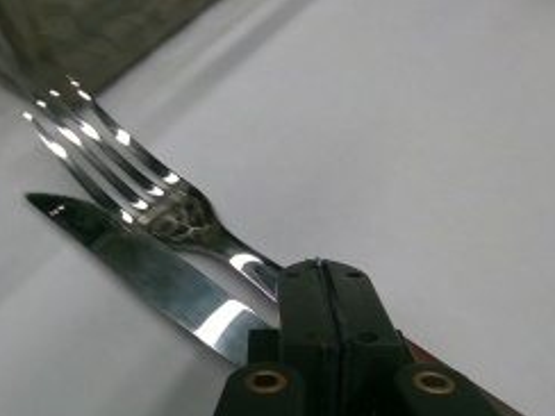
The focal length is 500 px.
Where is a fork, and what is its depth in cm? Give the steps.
Position in the image: (155, 201)
Opposite edges: (134, 223), (177, 176)
Size in pixels = √((177 − 134)² + (223 − 176)²) = 64 px
Real size ≈ 2.0 cm
Depth = focal length × real size ÷ size in pixels = 500 × 2.0 ÷ 64 = 15.6 cm
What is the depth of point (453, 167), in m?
0.162
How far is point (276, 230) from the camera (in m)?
0.149
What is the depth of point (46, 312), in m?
0.135
